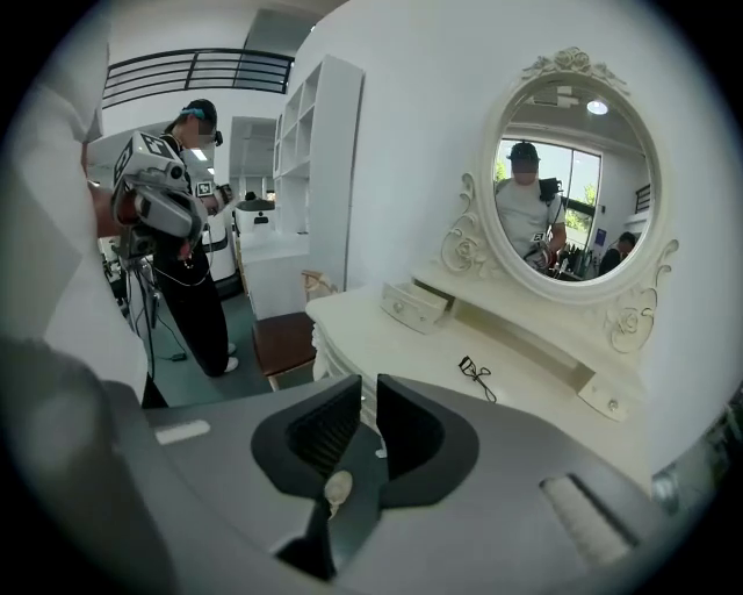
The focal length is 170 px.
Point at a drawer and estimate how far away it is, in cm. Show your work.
Location: (415, 303)
Opposite edges: (382, 292), (441, 320)
Apparent span = √((441 − 382)² + (320 − 292)²) = 65 px
Physical span ≈ 18.5 cm
Depth = focal length × physical span / apparent span = 170 × 18.5 / 65 = 48.4 cm
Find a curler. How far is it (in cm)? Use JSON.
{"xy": [476, 375], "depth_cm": 32.8}
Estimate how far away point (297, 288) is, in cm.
104.3
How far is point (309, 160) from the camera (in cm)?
81.3
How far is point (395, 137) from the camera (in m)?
0.678
